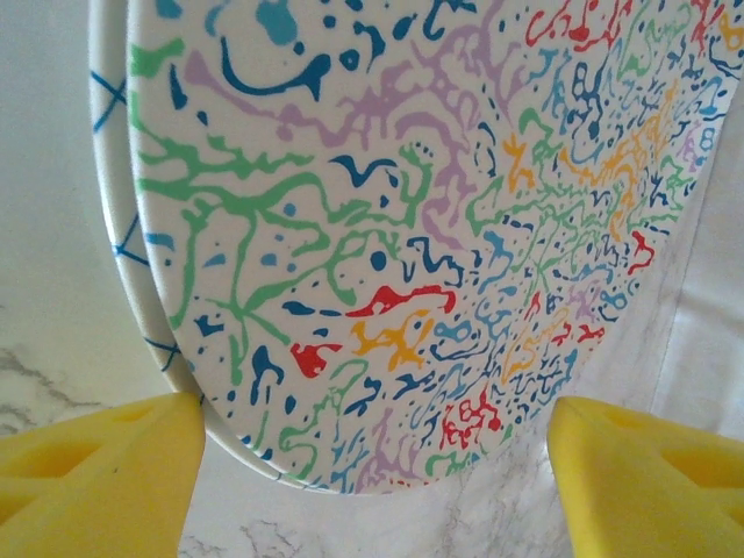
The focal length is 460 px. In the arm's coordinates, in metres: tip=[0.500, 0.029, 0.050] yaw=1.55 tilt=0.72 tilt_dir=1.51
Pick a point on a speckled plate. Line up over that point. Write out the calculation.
Speckled plate: pixel (107, 61)
Spot straight below the gripper: (315, 365)
Error right in the picture ≈ -0.027 m
Error up in the picture ≈ 0.067 m
Picture right, in the arm's axes = (cos(yaw), sin(yaw)) = (cos(1.55), sin(1.55)) = (0.021, 1.000)
Picture up, in the arm's axes = (-sin(yaw), cos(yaw)) = (-1.000, 0.021)
Move = error right * picture right + error up * picture up = -0.027 * (0.021, 1.000) + 0.067 * (-1.000, 0.021) = (-0.068, -0.026) m
Target = tip + move = (0.500, 0.029) + (-0.068, -0.026) = (0.432, 0.003) m
Distance to move = sqrt((-0.068)^2 + (-0.026)^2) = 0.073 m
Lined up before moving (within 0.02 m)? 0.073 >= 0.02, so no
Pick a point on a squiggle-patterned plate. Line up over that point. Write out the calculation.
Squiggle-patterned plate: pixel (409, 204)
Spot straight below the gripper: (315, 365)
Error right in the picture ≈ 0.030 m
Error up in the picture ≈ 0.033 m
Picture right, in the arm's axes = (cos(yaw), sin(yaw)) = (cos(1.55), sin(1.55)) = (0.021, 1.000)
Picture up, in the arm's axes = (-sin(yaw), cos(yaw)) = (-1.000, 0.021)
Move = error right * picture right + error up * picture up = 0.030 * (0.021, 1.000) + 0.033 * (-1.000, 0.021) = (-0.032, 0.031) m
Target = tip + move = (0.500, 0.029) + (-0.032, 0.031) = (0.468, 0.060) m
Distance to move = sqrt((-0.032)^2 + 0.031^2) = 0.045 m
Lined up before moving (within 0.02 m)? 0.045 >= 0.02, so no
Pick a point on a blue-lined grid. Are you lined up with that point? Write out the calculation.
Blue-lined grid: pixel (117, 92)
Spot straight below the gripper: (315, 365)
Error right in the picture ≈ -0.027 m
Error up in the picture ≈ 0.063 m
Picture right, in the arm's axes = (cos(yaw), sin(yaw)) = (cos(1.55), sin(1.55)) = (0.021, 1.000)
Picture up, in the arm's axes = (-sin(yaw), cos(yaw)) = (-1.000, 0.021)
Move = error right * picture right + error up * picture up = -0.027 * (0.021, 1.000) + 0.063 * (-1.000, 0.021) = (-0.064, -0.026) m
Target = tip + move = (0.500, 0.029) + (-0.064, -0.026) = (0.436, 0.003) m
Distance to move = sqrt((-0.064)^2 + (-0.026)^2) = 0.069 m
Lined up (within 0.02 m)? 0.069 >= 0.02, so no
